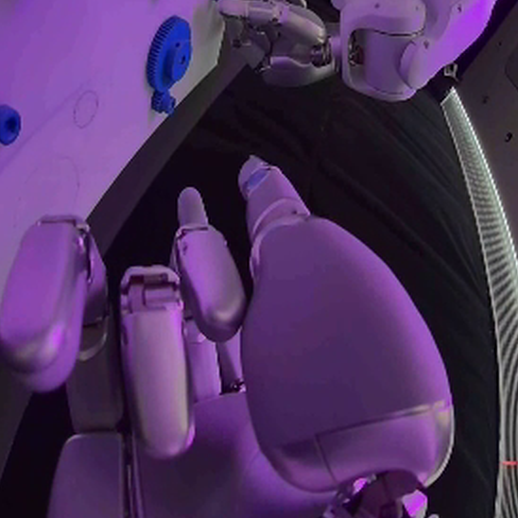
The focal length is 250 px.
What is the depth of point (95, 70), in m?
0.135
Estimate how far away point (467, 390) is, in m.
0.768
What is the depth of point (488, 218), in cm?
130.0
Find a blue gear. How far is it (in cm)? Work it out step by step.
Position in the image: (172, 44)
Edges: (157, 111), (177, 18)
Size in pixels = sqrt((177 - 157)**2 + (111 - 18)**2) = 95 px
Actual size ~ 7.6 cm
Distance = focal length * actual size / size in pixels = 250 * 7.6 / 95 = 20.0 cm
